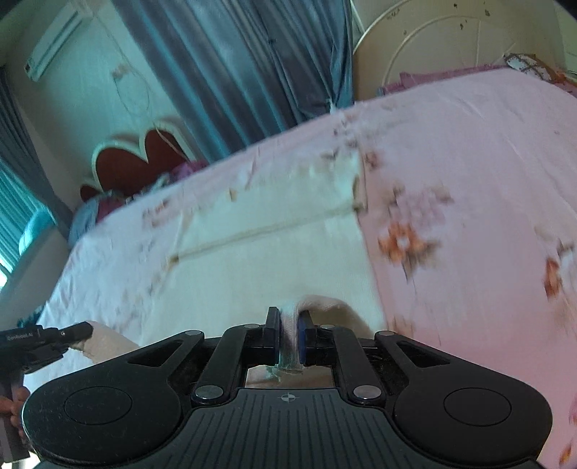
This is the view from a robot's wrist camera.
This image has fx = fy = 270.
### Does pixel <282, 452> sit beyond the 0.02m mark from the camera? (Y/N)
Y.

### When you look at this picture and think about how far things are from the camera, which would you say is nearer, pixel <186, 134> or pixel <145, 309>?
pixel <145, 309>

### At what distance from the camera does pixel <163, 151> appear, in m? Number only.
1.826

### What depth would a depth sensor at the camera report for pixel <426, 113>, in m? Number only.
0.500

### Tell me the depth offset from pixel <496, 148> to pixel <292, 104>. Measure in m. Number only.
1.219

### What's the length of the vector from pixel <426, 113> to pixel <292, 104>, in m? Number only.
1.254

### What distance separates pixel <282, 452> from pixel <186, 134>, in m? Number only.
2.073

